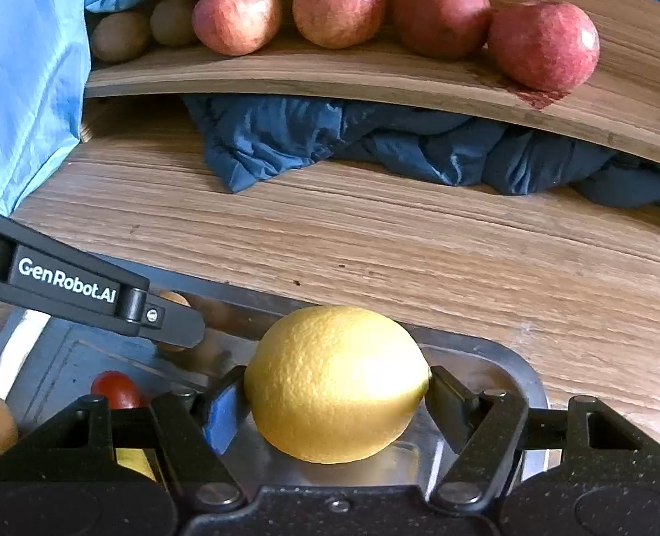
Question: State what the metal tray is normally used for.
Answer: holding or carrying items

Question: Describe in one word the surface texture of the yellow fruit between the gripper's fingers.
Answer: dimpled

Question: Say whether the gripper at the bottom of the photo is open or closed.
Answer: partly open, around a yellow fruit

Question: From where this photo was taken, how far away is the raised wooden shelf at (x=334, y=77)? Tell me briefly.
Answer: Approximately 23.7 cm.

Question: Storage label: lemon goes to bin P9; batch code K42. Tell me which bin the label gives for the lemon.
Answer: The label says the lemon goes to bin P9.

